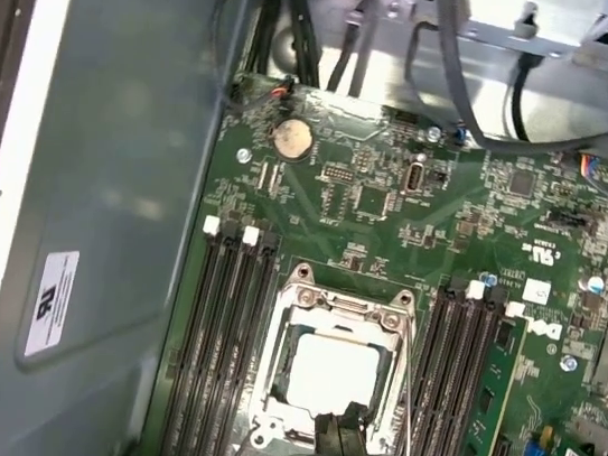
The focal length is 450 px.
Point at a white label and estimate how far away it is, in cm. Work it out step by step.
Position in the image: (59, 269)
Endpoints: (40, 351), (63, 252)
Span in the image = √((63 − 40)² + (351 − 252)²) = 102 px
True span ≈ 3.0 cm
Distance from the camera = focal length × true span ÷ span in the image = 450 × 3.0 ÷ 102 = 13.2 cm
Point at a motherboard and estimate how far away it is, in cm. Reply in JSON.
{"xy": [420, 278], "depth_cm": 23.7}
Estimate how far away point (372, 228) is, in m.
0.237
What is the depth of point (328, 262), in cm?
23.8
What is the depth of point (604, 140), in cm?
21.9
